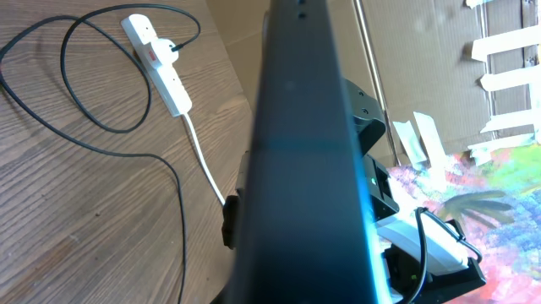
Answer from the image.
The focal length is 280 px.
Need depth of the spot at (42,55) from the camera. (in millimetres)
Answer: 366 mm.
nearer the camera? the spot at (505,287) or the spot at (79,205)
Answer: The spot at (79,205).
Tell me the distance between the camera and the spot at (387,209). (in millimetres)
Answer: 283 mm.
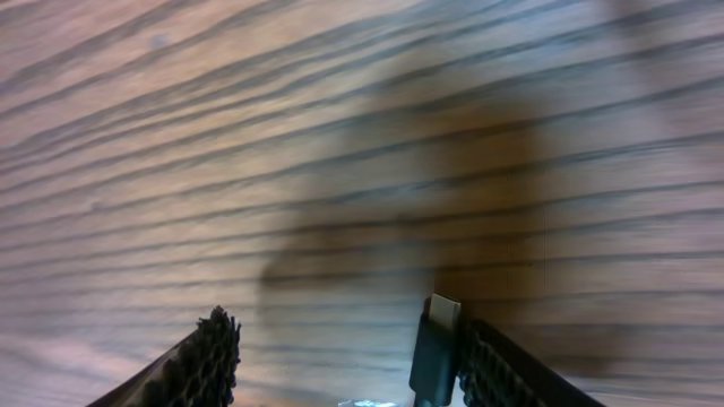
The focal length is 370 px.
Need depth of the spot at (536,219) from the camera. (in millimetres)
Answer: 88 mm.
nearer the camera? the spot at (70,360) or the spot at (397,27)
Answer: The spot at (397,27).
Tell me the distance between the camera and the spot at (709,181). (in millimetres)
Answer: 77 mm.
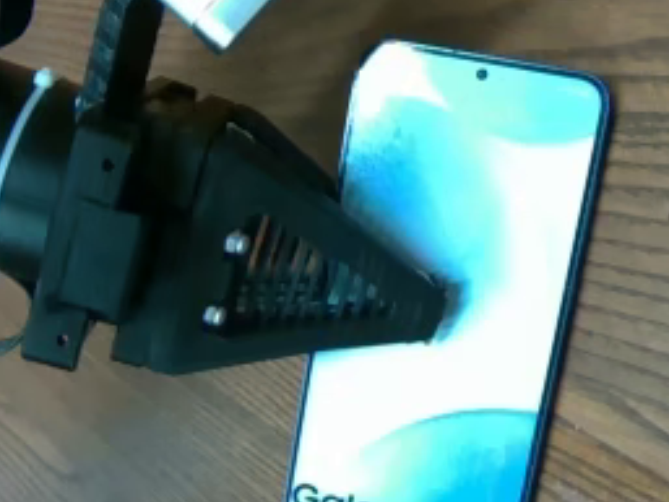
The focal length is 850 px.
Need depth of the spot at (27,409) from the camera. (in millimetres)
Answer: 515 mm.
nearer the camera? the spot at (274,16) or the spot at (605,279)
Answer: The spot at (605,279).
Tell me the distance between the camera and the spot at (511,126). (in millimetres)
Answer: 254 mm.
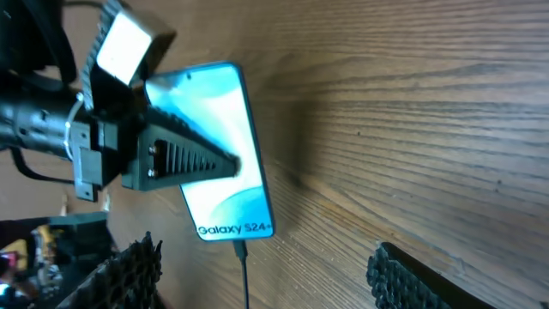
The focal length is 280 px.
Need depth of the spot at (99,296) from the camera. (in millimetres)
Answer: 61 mm.
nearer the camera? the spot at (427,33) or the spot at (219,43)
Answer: The spot at (427,33).
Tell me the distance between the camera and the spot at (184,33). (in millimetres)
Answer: 495 mm.
